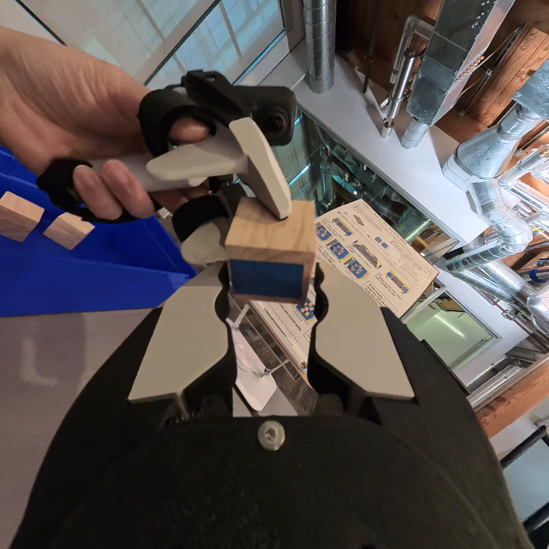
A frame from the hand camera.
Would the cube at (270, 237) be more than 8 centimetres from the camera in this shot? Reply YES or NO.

YES

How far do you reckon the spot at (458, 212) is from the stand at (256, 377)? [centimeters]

293 centimetres

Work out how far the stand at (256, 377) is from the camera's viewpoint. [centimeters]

54 centimetres

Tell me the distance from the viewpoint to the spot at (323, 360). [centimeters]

7 centimetres

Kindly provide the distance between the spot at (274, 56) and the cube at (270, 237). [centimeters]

399 centimetres

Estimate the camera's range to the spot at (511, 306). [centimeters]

319 centimetres

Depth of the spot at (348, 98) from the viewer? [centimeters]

290 centimetres

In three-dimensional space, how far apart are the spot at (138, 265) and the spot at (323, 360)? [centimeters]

48 centimetres

